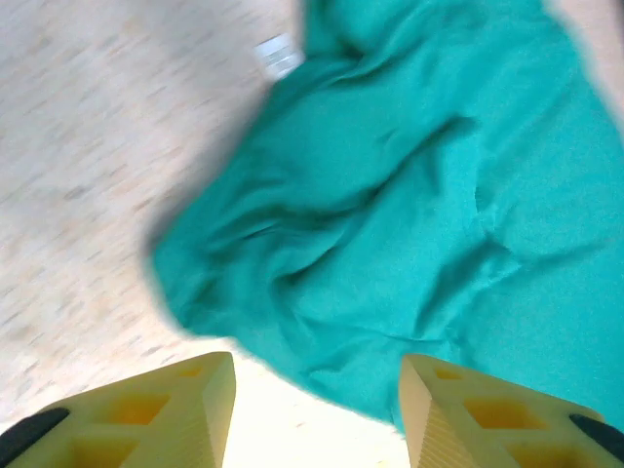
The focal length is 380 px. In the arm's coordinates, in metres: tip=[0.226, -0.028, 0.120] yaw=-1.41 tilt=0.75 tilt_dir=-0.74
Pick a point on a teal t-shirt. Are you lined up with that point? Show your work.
Teal t-shirt: pixel (409, 194)
Spot straight below the gripper: (186, 299)
Gap right in the picture ≈ 0.139 m
Gap up in the picture ≈ 0.055 m
Picture right, in the arm's axes = (cos(yaw), sin(yaw)) = (cos(-1.41), sin(-1.41)) = (0.160, -0.987)
Picture up, in the arm's axes = (-sin(yaw), cos(yaw)) = (0.987, 0.160)
Move = gap right · picture right + gap up · picture up = 0.139 · (0.160, -0.987) + 0.055 · (0.987, 0.160) = (0.077, -0.128) m
New position = tip + move = (0.226, -0.028) + (0.077, -0.128) = (0.303, -0.156) m
Length of the move = √(0.077² + (-0.128)²) = 0.149 m
Lined up (within 0.02 m)? 0.149 ≥ 0.02, so no
